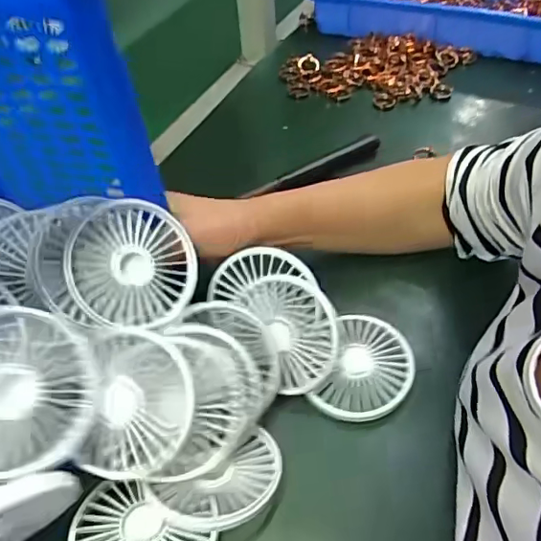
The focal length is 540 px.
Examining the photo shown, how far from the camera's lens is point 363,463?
0.383m

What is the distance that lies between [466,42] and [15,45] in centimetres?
62.3

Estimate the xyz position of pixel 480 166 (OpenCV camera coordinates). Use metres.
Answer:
(0.160, -0.080, 0.400)

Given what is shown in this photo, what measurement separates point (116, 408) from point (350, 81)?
52.8 centimetres

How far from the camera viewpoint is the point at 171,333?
1.156 feet

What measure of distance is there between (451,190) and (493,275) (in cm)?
8.4

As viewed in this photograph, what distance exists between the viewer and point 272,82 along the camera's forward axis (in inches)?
27.73

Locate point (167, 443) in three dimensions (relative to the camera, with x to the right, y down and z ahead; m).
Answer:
(-0.062, 0.105, 0.328)

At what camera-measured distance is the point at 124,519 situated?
33.6 centimetres

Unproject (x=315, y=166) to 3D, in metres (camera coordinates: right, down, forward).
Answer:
(0.049, -0.111, 0.571)

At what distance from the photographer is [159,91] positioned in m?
1.077

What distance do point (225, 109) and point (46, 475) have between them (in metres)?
0.478

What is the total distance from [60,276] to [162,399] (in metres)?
0.104

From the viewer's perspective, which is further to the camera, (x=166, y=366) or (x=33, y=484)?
(x=166, y=366)

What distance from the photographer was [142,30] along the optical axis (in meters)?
1.076

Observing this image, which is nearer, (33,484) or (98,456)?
(33,484)

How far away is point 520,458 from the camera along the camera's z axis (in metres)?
0.254

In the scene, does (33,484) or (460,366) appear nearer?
(33,484)

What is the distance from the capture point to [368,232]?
0.457m

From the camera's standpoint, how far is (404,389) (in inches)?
15.58

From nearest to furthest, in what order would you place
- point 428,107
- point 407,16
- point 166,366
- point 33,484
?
point 33,484 < point 166,366 < point 428,107 < point 407,16

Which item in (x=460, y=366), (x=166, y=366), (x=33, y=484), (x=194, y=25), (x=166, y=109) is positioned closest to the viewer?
(x=33, y=484)

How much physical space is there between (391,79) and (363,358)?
16.87 inches
